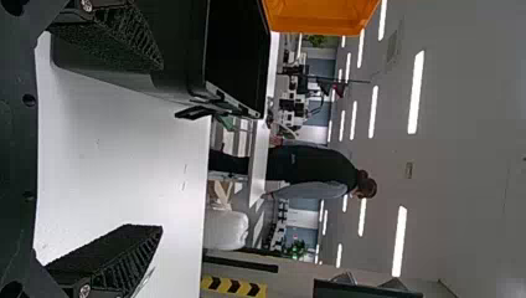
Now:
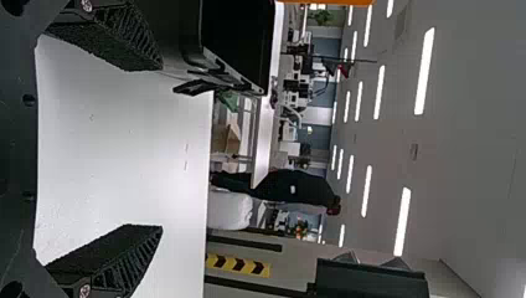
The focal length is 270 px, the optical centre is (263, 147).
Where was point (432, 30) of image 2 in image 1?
[422, 53]
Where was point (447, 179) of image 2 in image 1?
[442, 198]
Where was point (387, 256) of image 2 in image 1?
[385, 276]
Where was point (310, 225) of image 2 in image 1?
[307, 245]
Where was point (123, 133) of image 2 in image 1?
[127, 156]
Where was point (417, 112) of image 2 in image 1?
[410, 131]
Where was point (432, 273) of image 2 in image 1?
[431, 294]
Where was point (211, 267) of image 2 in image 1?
[206, 289]
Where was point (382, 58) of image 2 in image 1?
[375, 79]
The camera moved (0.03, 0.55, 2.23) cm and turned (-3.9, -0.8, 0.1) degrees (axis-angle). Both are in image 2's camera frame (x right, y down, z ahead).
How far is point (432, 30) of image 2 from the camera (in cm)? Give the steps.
Match in image 1: (422, 53)
Lens distortion: small
Without the rotation = (422, 53) rotated by (3.9, 0.8, -0.1) degrees = (431, 31)
Disparity in x = 431 - 432 = -1 px, too small to triangulate
Estimated depth ≈ 391.0 cm
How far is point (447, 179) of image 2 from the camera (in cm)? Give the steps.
Match in image 1: (442, 198)
Lens distortion: small
Without the rotation = (442, 198) rotated by (3.9, 0.8, -0.1) degrees = (446, 179)
Disparity in x = 446 - 447 = -1 px, too small to triangulate
Estimated depth ≈ 313.1 cm
